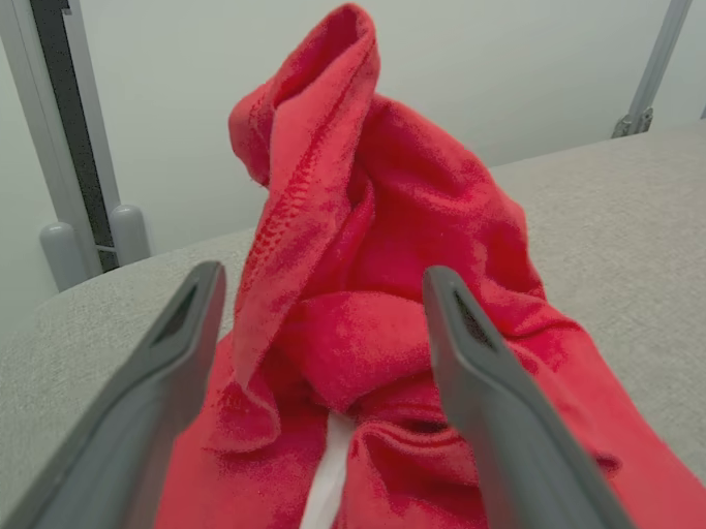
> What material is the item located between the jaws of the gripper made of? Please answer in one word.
Fabric
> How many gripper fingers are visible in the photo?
Two gripper fingers.
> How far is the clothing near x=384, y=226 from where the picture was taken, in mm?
Approximately 153 millimetres.
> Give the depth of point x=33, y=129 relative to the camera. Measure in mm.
Approximately 514 millimetres.
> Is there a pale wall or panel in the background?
Yes, there is.
